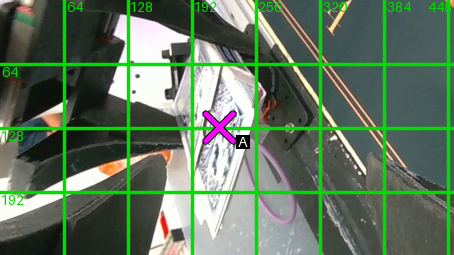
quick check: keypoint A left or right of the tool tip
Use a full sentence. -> Relative to the end effector, keypoint A falls on the left.
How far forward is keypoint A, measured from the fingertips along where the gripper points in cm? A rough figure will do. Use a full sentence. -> Ignoring sideways offset, keypoint A is ahead of the fingertips along the approach axis by 3 centimetres.
